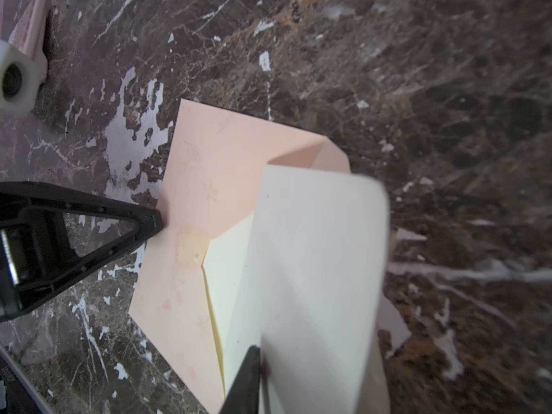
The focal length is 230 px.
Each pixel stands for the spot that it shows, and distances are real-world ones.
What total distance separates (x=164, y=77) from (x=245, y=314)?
0.170 m

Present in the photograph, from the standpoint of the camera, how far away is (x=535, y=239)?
0.073 metres

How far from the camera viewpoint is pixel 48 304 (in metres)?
0.275

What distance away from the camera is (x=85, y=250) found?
23.2 cm

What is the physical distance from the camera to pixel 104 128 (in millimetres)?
222

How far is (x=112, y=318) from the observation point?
0.201 m

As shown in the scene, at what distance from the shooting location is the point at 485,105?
0.264 ft

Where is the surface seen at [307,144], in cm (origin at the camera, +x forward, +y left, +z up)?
(11.4, -1.6, 2.8)

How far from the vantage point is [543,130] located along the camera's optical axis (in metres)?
0.073

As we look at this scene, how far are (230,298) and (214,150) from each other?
0.275 ft

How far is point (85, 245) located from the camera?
232mm

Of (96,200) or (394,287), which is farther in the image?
(96,200)

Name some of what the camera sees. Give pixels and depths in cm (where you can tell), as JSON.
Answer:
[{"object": "letter", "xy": [321, 268]}, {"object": "paler cream wedge", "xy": [226, 273], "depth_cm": 13.5}]

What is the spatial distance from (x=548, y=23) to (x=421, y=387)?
0.405ft

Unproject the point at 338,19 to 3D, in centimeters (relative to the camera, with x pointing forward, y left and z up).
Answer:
(10.9, -2.9, 8.3)

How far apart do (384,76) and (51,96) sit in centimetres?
39.7

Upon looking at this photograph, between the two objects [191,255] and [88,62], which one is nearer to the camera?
[191,255]

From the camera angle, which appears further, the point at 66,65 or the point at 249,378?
the point at 66,65
